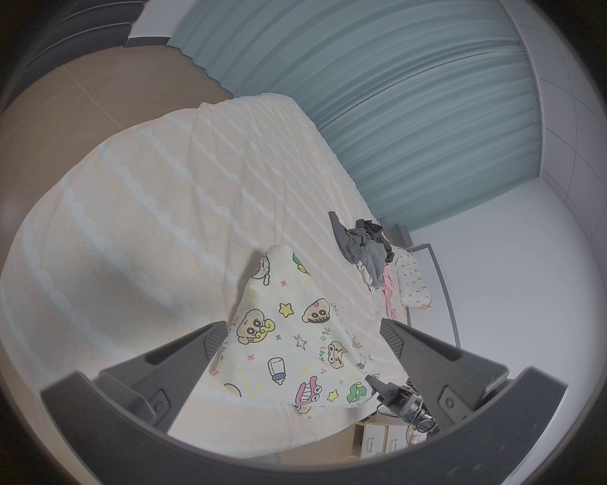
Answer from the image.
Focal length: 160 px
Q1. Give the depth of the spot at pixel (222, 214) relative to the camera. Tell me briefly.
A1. About 24.8 centimeters.

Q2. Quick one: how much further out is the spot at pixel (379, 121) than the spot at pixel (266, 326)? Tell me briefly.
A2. Just about 90.3 centimeters.

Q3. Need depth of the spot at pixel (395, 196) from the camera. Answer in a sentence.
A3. It's roughly 163.4 centimeters from the lens.

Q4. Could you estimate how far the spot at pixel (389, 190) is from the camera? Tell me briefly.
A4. 158.7 centimeters from the camera.

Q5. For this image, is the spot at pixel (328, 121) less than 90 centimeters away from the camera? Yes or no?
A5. No

